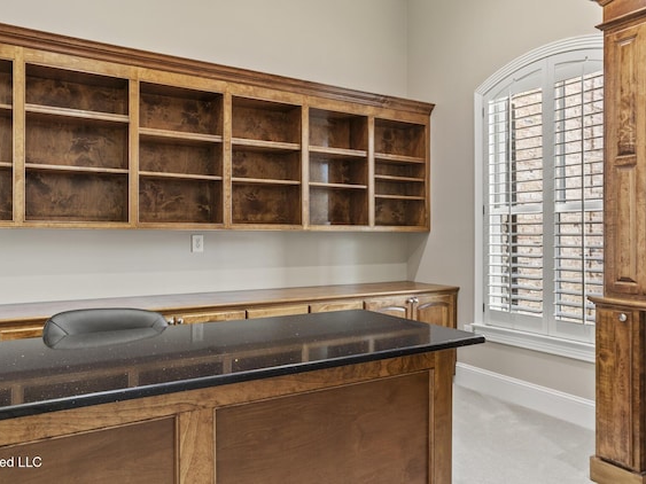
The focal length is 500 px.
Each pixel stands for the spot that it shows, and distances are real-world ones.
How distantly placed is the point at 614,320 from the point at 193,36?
3355 millimetres

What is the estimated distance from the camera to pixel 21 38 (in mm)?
2831

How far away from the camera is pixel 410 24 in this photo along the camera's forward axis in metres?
4.80

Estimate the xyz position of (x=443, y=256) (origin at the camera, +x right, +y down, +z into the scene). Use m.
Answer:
(1.06, 0.13, 4.45)

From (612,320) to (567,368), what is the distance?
106cm

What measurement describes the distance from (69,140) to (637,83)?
10.8ft

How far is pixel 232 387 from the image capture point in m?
1.36

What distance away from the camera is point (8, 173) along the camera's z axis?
3048 mm

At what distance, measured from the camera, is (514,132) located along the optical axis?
12.5ft

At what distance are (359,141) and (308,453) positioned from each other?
3.18 meters

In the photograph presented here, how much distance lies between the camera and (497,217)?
13.0 feet

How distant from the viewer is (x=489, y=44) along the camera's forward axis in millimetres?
4035

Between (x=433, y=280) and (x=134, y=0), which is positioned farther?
(x=433, y=280)

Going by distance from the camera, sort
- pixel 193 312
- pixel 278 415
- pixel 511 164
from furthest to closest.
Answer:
pixel 511 164, pixel 193 312, pixel 278 415

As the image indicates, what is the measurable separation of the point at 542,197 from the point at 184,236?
262cm

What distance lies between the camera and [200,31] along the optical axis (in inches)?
149

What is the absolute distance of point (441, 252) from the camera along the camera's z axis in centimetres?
447

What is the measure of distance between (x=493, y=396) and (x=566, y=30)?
273 centimetres

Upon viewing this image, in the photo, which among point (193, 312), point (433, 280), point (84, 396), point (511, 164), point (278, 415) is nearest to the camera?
point (84, 396)

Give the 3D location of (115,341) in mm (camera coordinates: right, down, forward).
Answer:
(-708, 338, 1681)

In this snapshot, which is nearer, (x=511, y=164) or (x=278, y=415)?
(x=278, y=415)

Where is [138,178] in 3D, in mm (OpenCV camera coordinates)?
(-1205, -415, 3218)

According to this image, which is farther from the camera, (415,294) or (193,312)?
(415,294)
